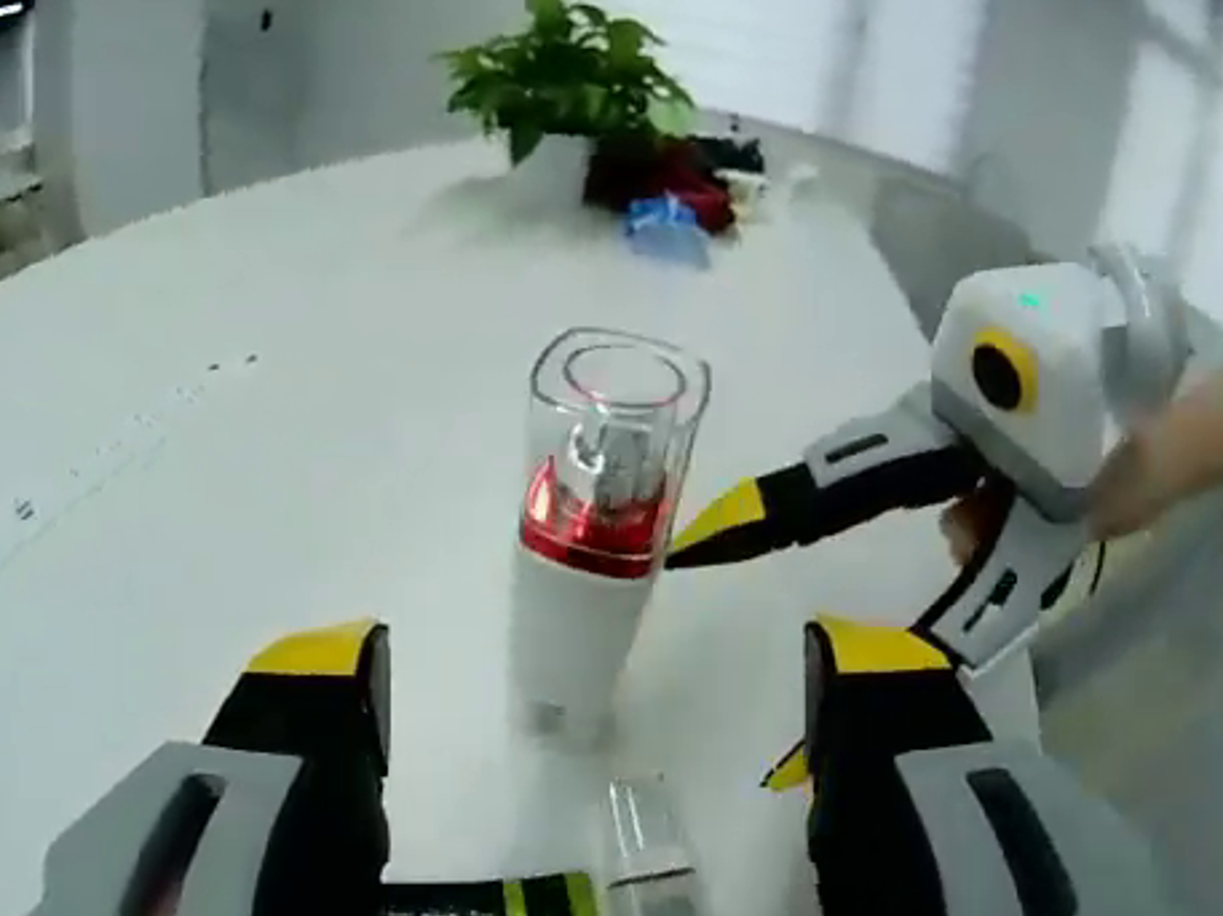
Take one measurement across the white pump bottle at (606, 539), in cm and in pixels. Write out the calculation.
Physical size ≈ 3.7 cm
Edges: (519, 515), (661, 555)
Apparent size = √((661 − 519)² + (555 − 515)²) = 148 px
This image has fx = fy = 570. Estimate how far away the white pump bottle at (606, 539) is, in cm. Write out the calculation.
Distance from the camera = focal length × physical size ÷ apparent size = 570 × 3.7 ÷ 148 = 14.2 cm
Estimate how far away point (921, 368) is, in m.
0.552
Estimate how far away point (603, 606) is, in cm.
13.8
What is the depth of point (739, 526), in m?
0.196
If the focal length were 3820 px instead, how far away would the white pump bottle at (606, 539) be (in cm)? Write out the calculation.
Distance from the camera = focal length × physical size ÷ apparent size = 3820 × 3.7 ÷ 148 = 95.5 cm
